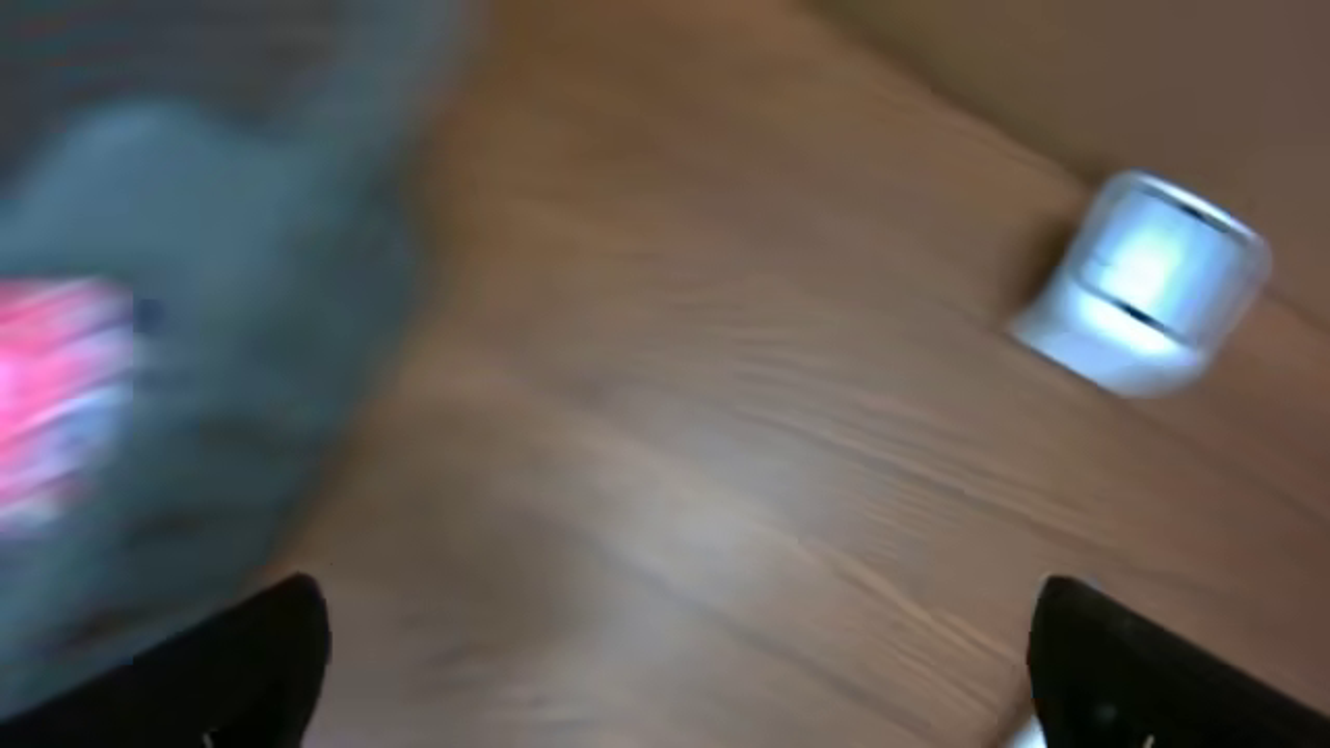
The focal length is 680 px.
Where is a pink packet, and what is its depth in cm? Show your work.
Pixel: (50, 395)
Edge pixels: (67, 279), (67, 497)
Size in the image = 497 - 279 = 218 px
Real size: about 10.9 cm
Depth = focal length * real size / size in the image = 680 * 10.9 / 218 = 34.0 cm
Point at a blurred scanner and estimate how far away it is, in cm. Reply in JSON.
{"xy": [1144, 281], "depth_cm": 46.6}
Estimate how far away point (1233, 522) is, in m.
0.521
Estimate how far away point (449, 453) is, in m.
0.431
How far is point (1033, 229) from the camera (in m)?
0.545
